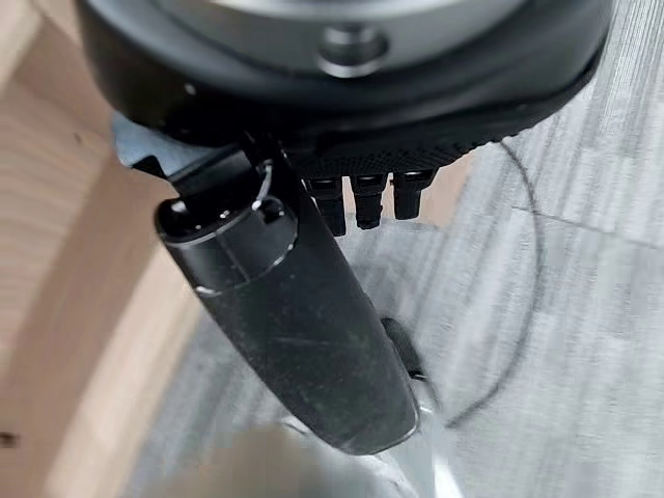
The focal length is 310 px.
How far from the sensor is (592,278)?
0.555 meters

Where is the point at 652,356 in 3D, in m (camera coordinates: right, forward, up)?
(0.527, 0.509, -0.159)

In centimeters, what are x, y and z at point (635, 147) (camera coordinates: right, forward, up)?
(57.3, 58.6, 20.9)

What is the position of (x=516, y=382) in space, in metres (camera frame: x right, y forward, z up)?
(0.322, 0.546, -0.213)

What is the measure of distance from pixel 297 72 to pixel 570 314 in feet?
2.208

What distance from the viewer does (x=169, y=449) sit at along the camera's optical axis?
2.089ft

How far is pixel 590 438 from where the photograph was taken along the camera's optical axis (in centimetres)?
50.5

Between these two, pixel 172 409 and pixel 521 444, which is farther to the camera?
pixel 172 409

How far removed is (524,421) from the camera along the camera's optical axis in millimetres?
530

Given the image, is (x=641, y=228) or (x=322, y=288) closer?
(x=322, y=288)

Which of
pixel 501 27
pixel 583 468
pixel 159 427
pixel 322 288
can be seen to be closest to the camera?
pixel 501 27

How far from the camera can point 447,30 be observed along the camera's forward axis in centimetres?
3.9

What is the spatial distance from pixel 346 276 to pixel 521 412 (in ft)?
2.026

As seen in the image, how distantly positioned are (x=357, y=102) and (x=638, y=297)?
0.717 m

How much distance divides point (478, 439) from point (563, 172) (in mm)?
518

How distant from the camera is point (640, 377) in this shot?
1.663ft

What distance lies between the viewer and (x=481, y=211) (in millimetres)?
624

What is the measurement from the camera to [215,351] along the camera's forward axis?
657 millimetres

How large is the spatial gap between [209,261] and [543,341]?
2.127 feet

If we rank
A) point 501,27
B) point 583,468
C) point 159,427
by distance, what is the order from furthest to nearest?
1. point 159,427
2. point 583,468
3. point 501,27

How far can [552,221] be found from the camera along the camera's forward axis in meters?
0.591

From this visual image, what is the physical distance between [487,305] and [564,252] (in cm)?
16.9

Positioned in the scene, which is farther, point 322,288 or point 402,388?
point 402,388
